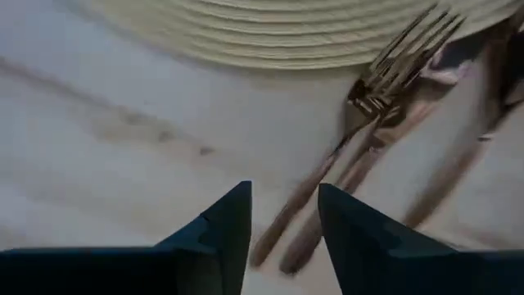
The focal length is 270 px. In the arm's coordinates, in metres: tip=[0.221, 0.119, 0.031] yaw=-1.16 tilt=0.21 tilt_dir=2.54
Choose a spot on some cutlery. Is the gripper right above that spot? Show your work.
Cutlery: pixel (361, 167)
Where the gripper would land: (295, 145)
Offset right in the image ≈ 0.038 m
Offset up in the image ≈ -0.011 m
Image right, in the arm's axes = (cos(yaw), sin(yaw)) = (cos(-1.16), sin(-1.16)) = (0.399, -0.917)
Image up, in the arm's axes = (-sin(yaw), cos(yaw)) = (0.917, 0.399)
Move = offset right × image right + offset up × image up = 0.038 × (0.399, -0.917) + (-0.011) × (0.917, 0.399) = (0.005, -0.039) m
Target = tip + move = (0.221, 0.119) + (0.005, -0.039) = (0.226, 0.080) m
Length of the move = √(0.005² + (-0.039)²) = 0.039 m
Lined up (within 0.02 m)? 0.039 ≥ 0.02, so no
